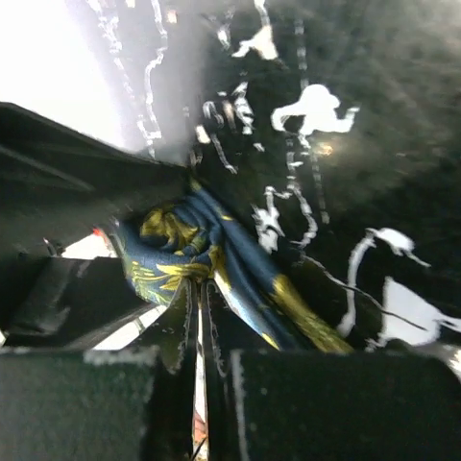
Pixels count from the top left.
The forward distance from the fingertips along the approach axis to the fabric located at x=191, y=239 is 1.2 centimeters.
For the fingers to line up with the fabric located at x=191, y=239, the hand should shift 0.3 centimeters to the left.
